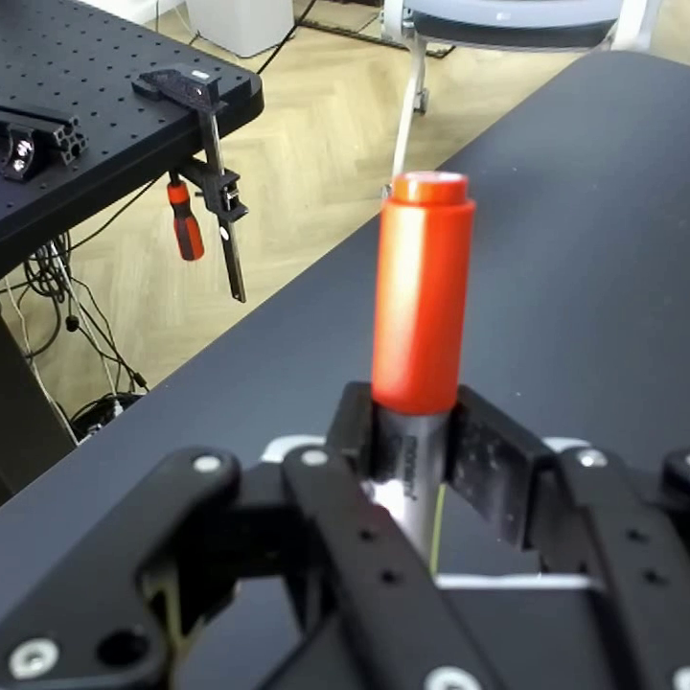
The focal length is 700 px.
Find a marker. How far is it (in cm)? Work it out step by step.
Position in the image: (427, 209)
Edges: (372, 363), (458, 371)
Size in the image = sqrt((458 - 372)**2 + (371 - 363)**2) = 86 px
True size ~ 1.8 cm
Distance = focal length * true size / size in the image = 700 * 1.8 / 86 = 14.7 cm
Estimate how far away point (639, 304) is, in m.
0.495
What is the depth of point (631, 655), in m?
0.075
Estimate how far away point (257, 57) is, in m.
2.437
